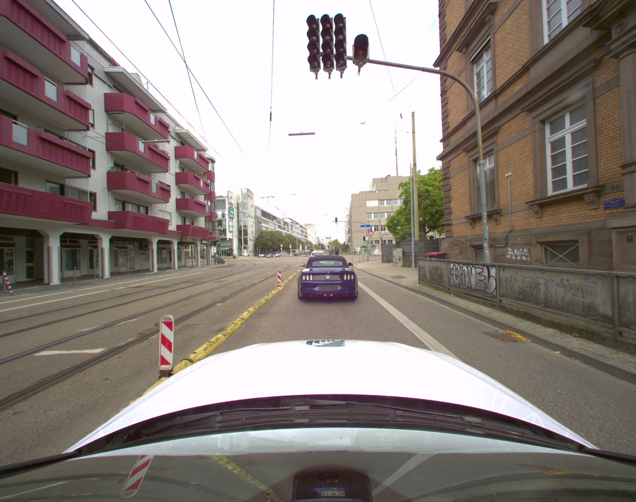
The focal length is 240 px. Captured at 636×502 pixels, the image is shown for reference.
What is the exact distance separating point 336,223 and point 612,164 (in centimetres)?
2455

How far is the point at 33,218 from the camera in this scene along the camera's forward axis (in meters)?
11.7

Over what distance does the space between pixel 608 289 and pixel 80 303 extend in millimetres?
13056

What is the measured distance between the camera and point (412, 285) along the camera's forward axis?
930 cm

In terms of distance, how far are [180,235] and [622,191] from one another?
95.5 feet

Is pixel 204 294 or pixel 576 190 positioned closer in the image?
pixel 576 190

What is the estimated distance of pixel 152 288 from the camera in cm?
1139

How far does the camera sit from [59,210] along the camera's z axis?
12.4 m

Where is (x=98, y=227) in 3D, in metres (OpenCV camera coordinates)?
(-14.68, -1.43, 15.60)

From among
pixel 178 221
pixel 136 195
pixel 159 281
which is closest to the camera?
pixel 159 281

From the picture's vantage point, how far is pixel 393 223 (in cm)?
2610

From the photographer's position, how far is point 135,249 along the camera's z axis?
2455 centimetres

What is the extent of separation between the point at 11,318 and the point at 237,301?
567cm

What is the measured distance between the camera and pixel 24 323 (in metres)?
5.68

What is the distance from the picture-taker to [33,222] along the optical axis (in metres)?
12.3

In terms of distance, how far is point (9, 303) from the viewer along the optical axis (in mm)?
8717

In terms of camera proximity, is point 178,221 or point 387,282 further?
point 178,221

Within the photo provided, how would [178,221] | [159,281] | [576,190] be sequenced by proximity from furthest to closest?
1. [178,221]
2. [159,281]
3. [576,190]

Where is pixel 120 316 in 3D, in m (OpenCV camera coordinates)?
(-5.12, 1.66, 6.03)

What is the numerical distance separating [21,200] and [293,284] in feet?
42.2

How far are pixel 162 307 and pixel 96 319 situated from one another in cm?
142

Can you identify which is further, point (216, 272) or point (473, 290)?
point (216, 272)

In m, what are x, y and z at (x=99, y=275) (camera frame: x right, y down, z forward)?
(-15.29, 1.78, 16.33)
